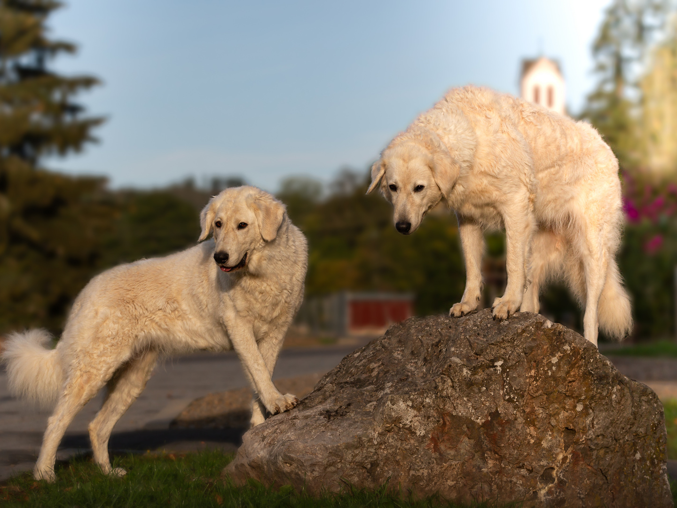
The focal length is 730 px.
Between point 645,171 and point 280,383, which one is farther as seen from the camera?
point 645,171

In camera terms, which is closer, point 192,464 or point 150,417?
point 192,464

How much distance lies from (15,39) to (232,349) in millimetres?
30457

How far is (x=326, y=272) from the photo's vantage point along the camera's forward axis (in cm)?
4404

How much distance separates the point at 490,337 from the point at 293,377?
20.0ft

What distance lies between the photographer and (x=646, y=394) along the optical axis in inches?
193

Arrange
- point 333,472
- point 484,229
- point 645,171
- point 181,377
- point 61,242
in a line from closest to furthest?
point 333,472 → point 484,229 → point 181,377 → point 645,171 → point 61,242

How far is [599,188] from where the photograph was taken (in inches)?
244

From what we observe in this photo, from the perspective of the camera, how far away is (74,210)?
32905mm

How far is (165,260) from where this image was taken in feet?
21.4

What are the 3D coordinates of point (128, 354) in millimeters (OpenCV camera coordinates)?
(-1758, 841, 6143)

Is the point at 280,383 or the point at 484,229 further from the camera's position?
the point at 280,383

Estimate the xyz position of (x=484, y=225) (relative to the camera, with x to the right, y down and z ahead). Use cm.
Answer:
(116, -22, 577)

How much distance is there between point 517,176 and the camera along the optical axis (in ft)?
17.8

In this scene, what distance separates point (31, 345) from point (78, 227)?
2774cm

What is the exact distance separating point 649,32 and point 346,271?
2131cm

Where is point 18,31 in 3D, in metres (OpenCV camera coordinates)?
(-13.74, -9.53, 31.52)

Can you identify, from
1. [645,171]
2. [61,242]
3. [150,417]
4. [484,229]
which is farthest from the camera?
[61,242]

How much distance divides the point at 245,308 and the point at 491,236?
3115cm

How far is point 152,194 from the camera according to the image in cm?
4600

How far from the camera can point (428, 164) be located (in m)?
5.12

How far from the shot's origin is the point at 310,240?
51.0m

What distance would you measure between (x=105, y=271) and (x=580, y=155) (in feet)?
13.9
